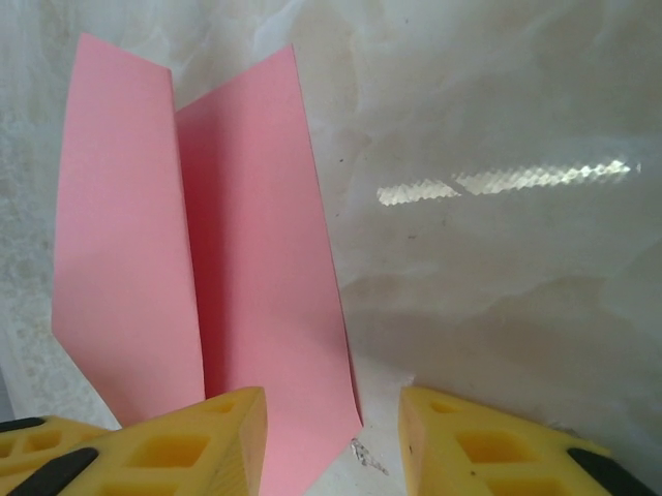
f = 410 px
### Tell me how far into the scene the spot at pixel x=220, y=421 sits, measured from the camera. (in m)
0.073 m

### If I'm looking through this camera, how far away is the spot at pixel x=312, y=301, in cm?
10.6 cm

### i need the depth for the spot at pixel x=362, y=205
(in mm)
89 mm

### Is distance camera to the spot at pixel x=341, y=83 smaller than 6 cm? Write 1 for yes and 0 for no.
0

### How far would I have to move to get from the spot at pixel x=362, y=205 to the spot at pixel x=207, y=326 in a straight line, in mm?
82 mm

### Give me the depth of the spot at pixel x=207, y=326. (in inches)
5.6 in

